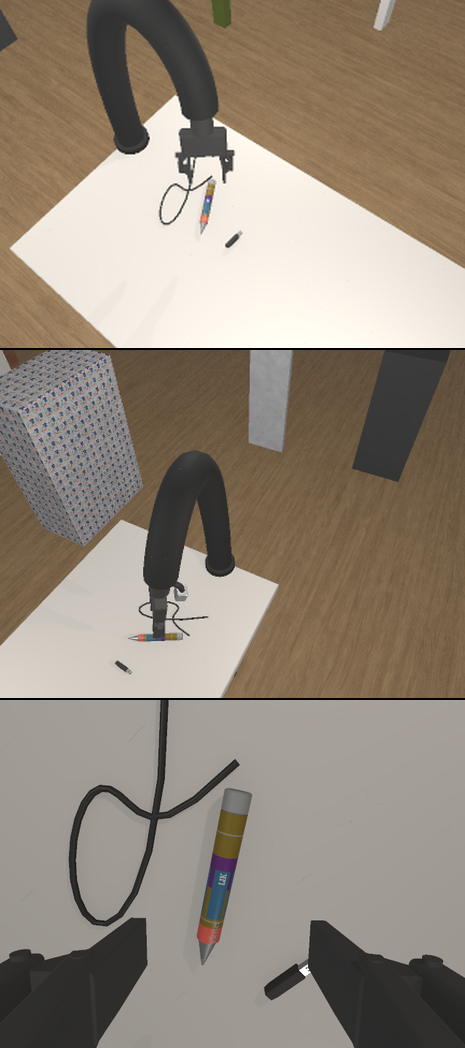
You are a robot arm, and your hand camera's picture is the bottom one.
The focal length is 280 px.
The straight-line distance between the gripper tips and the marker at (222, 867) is 8.4cm.
